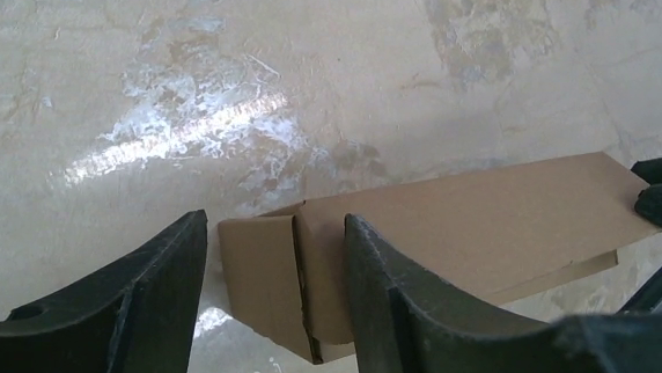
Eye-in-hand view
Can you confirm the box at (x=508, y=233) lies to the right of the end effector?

yes

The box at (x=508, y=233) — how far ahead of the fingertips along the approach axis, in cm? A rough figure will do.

1

